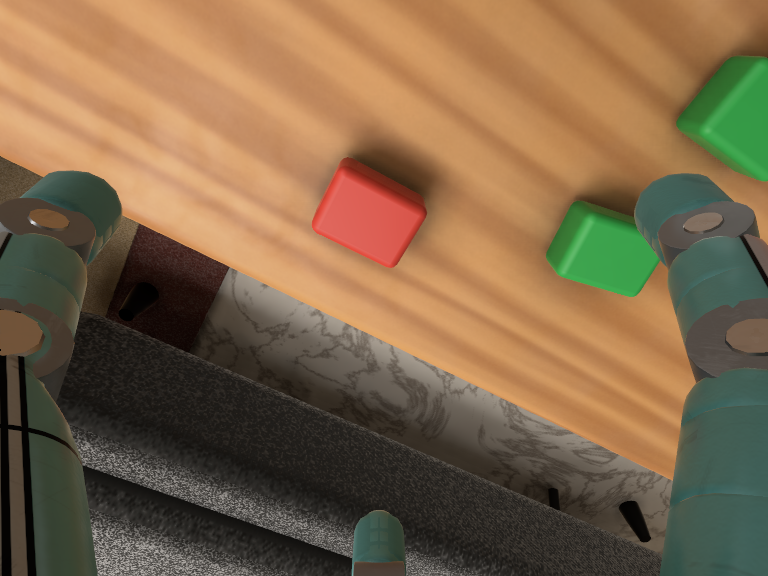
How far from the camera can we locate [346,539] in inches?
37.98

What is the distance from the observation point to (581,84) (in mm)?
238

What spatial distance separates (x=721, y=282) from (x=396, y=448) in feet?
3.829

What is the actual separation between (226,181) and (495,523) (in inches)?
45.17

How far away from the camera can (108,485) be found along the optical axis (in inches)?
33.80

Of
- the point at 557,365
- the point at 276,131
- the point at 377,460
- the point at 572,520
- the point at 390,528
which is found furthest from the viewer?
the point at 572,520

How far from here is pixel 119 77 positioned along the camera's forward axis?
0.235 metres

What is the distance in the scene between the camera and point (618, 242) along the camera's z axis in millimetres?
249

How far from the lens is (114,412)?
2.807 ft

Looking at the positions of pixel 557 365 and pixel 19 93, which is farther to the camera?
pixel 557 365

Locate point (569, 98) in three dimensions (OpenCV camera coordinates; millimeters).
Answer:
(96, -98, 241)

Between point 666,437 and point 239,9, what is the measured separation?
397mm

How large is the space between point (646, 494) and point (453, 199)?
1.781m

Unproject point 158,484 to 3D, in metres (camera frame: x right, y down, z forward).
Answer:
(-0.425, 0.371, 0.884)

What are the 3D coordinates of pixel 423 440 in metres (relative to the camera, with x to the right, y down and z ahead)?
(0.126, 0.486, 1.493)

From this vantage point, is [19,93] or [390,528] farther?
[19,93]

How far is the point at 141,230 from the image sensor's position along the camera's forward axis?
3.742ft

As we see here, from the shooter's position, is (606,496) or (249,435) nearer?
(249,435)

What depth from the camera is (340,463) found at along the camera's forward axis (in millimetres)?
1037

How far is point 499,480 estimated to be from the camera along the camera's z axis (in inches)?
62.30

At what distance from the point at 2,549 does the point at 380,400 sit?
1.403 m

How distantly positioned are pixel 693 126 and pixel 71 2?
0.997ft

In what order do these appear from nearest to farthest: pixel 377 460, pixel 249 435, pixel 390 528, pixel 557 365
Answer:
pixel 390 528
pixel 557 365
pixel 249 435
pixel 377 460
